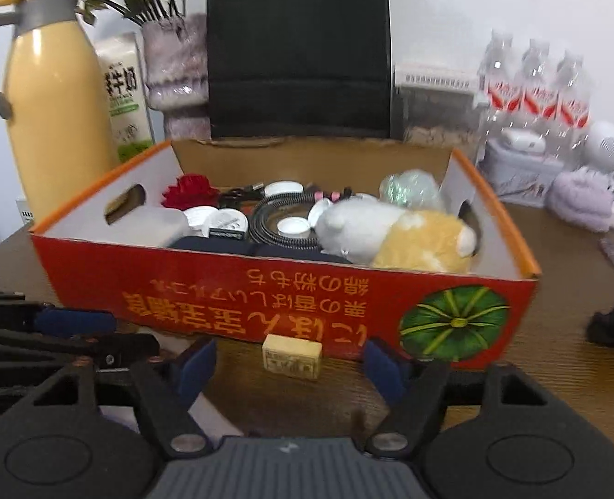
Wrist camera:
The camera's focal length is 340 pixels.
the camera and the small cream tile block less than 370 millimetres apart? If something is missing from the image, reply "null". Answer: yes
